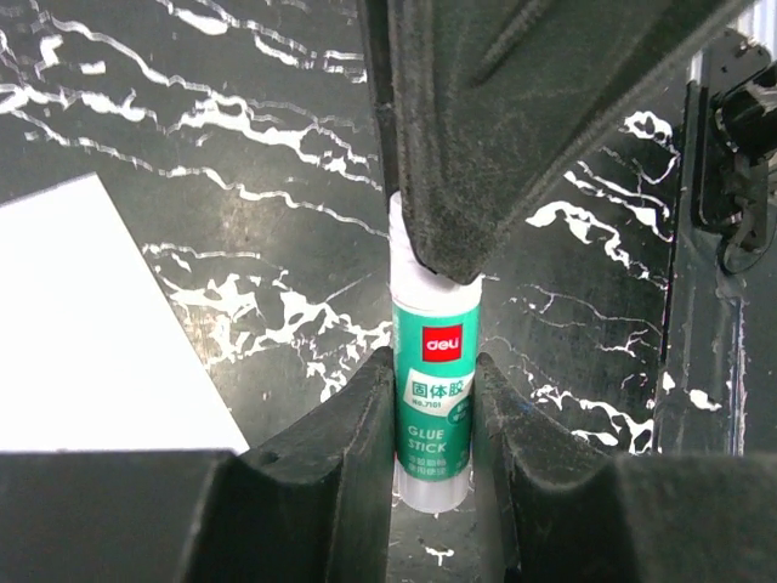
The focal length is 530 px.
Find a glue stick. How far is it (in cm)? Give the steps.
Position in the image: (435, 303)
Edges: (395, 353), (476, 352)
Size in the image = sqrt((476 - 395)^2 + (353 - 352)^2) = 81 px
Actual size ≈ 1.8 cm
Depth = focal length * actual size / size in the image = 530 * 1.8 / 81 = 11.8 cm
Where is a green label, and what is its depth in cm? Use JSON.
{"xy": [435, 340], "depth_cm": 11.2}
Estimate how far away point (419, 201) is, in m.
0.090
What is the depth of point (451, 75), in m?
0.081
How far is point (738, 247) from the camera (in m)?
0.406
